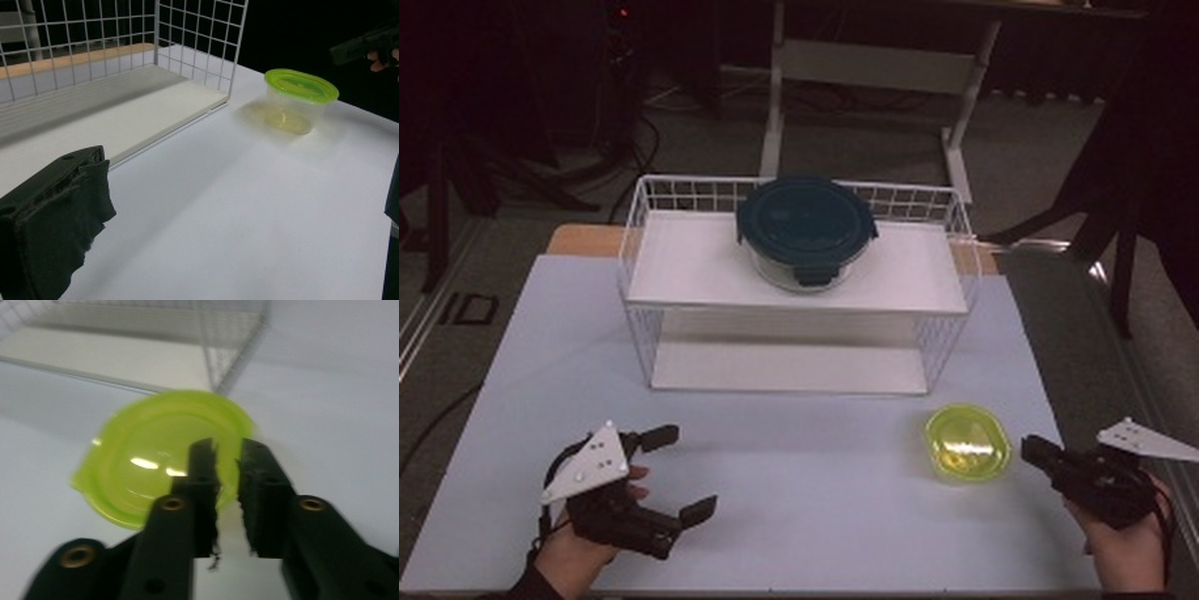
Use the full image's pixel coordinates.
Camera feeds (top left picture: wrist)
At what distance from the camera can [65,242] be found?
71 millimetres

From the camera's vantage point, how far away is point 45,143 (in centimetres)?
28.3

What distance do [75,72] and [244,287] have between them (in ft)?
1.286

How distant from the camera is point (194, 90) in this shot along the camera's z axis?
17.06 inches

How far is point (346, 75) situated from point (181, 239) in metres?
0.533

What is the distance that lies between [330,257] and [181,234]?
0.409 feet

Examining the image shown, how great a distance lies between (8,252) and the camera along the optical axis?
0.058m

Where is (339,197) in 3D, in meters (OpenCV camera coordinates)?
(0.149, 0.050, 0.291)

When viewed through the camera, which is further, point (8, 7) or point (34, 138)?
point (8, 7)

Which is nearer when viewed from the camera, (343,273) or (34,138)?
(343,273)

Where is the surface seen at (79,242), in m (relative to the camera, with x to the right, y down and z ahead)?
(-0.031, 0.024, 0.076)

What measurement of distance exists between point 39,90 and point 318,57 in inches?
20.82

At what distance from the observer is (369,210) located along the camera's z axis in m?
0.279

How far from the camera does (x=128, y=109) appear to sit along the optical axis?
36.0cm

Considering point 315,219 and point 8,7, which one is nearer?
point 315,219

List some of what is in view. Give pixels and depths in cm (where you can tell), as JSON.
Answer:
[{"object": "lime-green lid", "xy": [300, 90], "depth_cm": 37.3}, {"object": "white wire rack", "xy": [75, 43]}]

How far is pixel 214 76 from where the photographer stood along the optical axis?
1.701 ft

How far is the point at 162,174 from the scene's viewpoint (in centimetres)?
28.9
